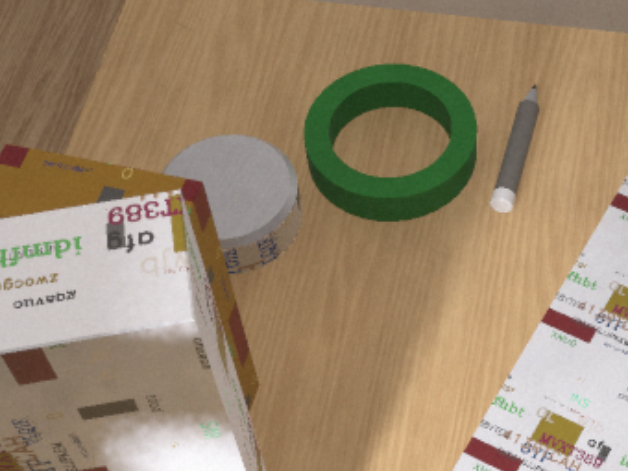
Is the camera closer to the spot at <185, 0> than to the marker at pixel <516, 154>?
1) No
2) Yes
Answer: 1)
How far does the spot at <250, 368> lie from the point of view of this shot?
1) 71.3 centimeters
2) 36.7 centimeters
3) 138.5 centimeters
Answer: 1)
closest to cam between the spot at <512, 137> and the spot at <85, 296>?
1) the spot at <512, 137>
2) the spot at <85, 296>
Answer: 2)
